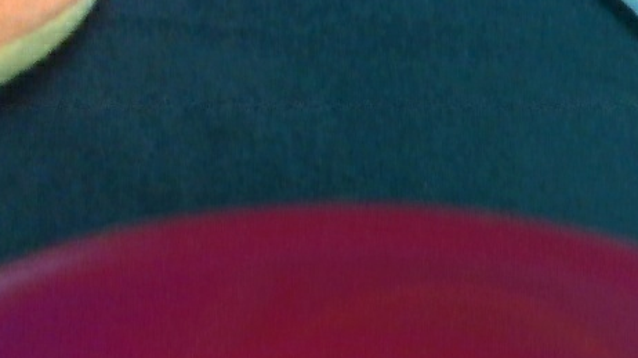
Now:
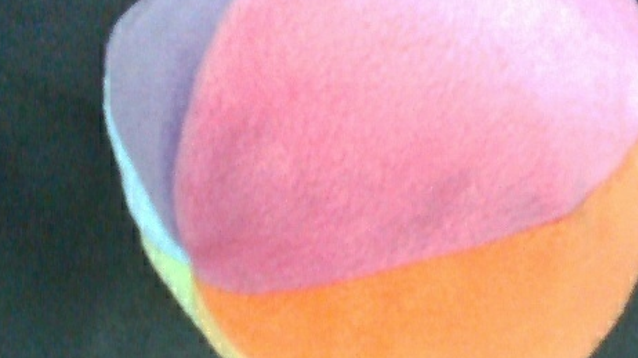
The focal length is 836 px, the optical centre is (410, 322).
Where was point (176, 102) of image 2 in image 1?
out of view
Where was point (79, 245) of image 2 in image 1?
out of view
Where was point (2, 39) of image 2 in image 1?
out of view
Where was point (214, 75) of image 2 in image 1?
out of view
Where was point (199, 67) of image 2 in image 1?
out of view
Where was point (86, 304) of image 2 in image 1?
out of view
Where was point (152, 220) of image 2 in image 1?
out of view
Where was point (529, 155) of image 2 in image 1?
out of view
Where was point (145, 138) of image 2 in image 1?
out of view
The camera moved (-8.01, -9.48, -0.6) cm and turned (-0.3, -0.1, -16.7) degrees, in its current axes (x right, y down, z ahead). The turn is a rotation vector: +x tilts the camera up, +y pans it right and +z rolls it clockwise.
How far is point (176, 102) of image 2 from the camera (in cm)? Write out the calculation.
Match in image 1: out of view, so can't triangulate
Depth by eye ≈ 13.3 cm
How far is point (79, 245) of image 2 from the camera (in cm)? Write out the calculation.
Match in image 1: out of view, so can't triangulate
Depth by eye ≈ 22.7 cm
